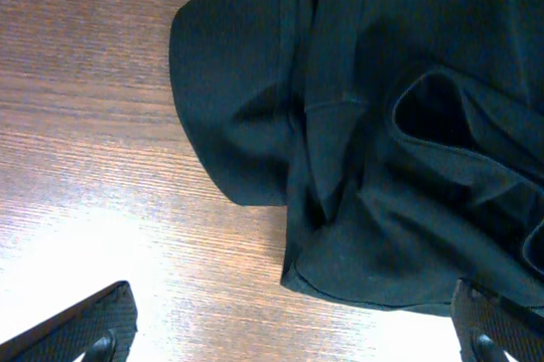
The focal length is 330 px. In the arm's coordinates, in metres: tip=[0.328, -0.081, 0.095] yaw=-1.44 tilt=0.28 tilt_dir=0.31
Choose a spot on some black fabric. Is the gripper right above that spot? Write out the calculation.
Black fabric: at (408, 117)
Where the gripper would land: (302, 217)
Error right in the picture ≈ 0.049 m
Error up in the picture ≈ 0.053 m
Picture right, in the arm's axes = (cos(yaw), sin(yaw)) = (cos(-1.44), sin(-1.44)) = (0.130, -0.991)
Picture up, in the arm's axes = (-sin(yaw), cos(yaw)) = (0.991, 0.130)
Move = error right × picture right + error up × picture up = 0.049 × (0.130, -0.991) + 0.053 × (0.991, 0.130) = (0.059, -0.042) m
New position = tip + move = (0.328, -0.081) + (0.059, -0.042) = (0.387, -0.123) m
Distance to move = √(0.059² + (-0.042)²) = 0.072 m
Lined up (within 0.02 m)? 0.072 ≥ 0.02, so no
